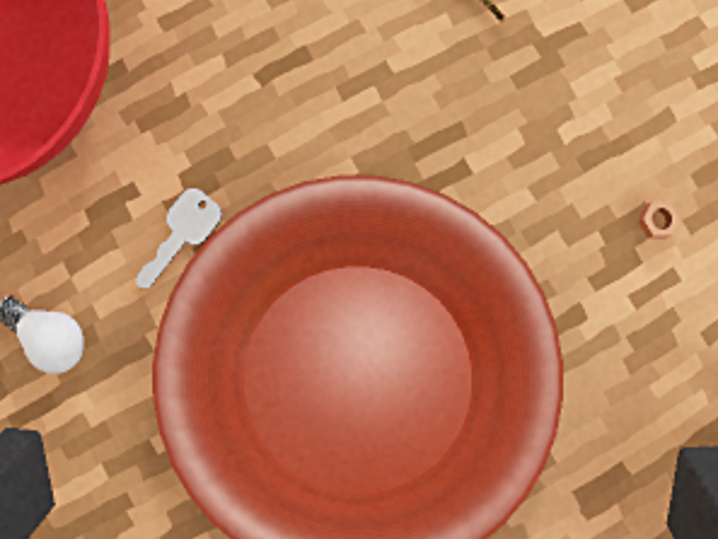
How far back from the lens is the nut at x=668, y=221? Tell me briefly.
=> 338 millimeters or so.
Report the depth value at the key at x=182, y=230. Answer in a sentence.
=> It's roughly 343 millimeters from the lens.
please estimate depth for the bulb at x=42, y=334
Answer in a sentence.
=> That's 317 millimeters.
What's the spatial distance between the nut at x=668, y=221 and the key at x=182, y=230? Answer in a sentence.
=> My estimate is 226 millimeters.
